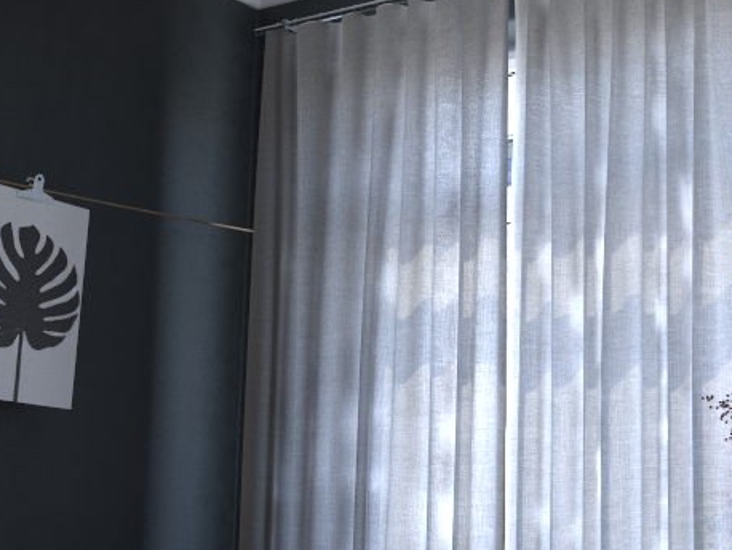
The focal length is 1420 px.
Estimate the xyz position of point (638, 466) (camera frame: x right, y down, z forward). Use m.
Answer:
(0.69, 0.49, 3.57)

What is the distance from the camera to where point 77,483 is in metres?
4.09

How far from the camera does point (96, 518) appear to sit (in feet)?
13.6

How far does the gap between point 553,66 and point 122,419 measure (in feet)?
5.37

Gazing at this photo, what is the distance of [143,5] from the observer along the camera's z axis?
4.46 m

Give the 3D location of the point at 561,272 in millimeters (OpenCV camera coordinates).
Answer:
(521, -6, 3745)

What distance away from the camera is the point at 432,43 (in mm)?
4229

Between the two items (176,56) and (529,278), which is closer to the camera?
(529,278)

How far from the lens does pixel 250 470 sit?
4.35m

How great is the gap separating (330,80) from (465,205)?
725 mm

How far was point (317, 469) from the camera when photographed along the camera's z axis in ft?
13.9

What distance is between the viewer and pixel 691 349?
3.54m

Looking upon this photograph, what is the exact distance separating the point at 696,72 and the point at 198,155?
1.71m

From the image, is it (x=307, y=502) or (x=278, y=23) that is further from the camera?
(x=278, y=23)

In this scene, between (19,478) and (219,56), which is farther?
(219,56)

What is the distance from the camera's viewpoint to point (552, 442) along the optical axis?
368 centimetres

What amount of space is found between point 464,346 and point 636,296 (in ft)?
1.73

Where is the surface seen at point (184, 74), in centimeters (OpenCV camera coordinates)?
(-58, -64, 458)

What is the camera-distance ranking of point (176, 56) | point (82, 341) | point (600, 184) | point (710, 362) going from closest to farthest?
point (710, 362), point (600, 184), point (82, 341), point (176, 56)

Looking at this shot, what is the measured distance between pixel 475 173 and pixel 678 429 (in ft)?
3.19

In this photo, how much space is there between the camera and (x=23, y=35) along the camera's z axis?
408 centimetres

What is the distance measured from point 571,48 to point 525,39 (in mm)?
163

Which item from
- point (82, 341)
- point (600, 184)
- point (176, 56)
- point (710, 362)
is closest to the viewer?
point (710, 362)
